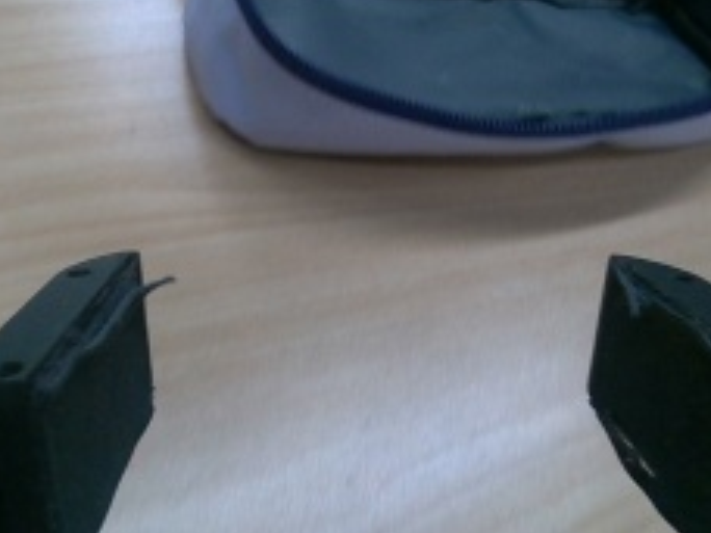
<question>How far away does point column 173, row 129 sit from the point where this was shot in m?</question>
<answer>0.223</answer>
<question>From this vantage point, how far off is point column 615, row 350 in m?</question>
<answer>0.103</answer>
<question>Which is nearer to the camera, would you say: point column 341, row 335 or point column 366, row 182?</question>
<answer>point column 341, row 335</answer>
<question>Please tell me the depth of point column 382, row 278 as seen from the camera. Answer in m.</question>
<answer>0.202</answer>
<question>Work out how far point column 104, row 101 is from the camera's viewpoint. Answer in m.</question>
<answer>0.226</answer>
